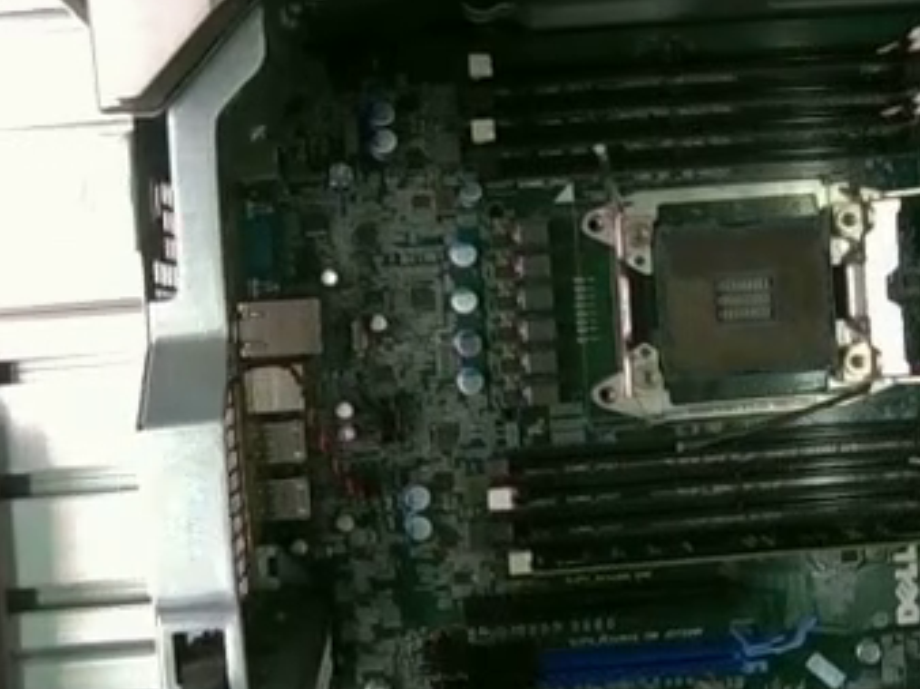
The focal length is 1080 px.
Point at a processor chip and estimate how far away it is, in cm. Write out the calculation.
Position in the image: (741, 290)
Opposite edges: (659, 307), (830, 295)
Apparent size = sqrt((830 - 659)**2 + (307 - 295)**2) = 171 px
Real size ~ 5.7 cm
Depth = focal length * real size / apparent size = 1080 * 5.7 / 171 = 36.0 cm
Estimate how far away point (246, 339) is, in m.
0.320
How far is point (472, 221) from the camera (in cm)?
35.0
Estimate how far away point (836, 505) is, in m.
0.352
